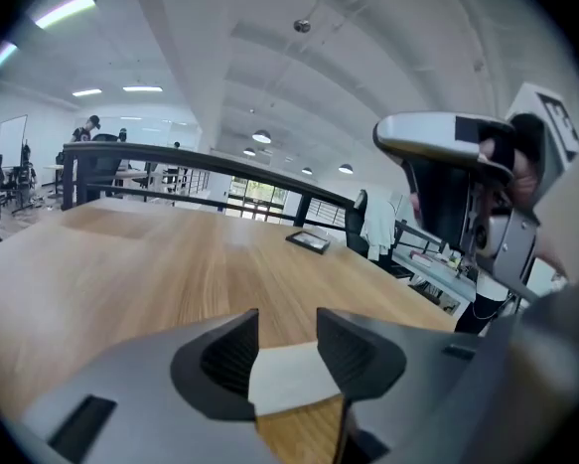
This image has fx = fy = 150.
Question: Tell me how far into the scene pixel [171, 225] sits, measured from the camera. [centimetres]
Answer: 39.4

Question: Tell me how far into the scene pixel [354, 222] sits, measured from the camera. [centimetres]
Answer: 86.6

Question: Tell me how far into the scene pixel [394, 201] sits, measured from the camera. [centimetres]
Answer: 488.7

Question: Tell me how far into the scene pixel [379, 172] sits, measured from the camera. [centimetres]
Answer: 449.5

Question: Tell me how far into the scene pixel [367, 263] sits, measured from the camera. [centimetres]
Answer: 57.1

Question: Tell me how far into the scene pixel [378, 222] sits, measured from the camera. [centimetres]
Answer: 86.8

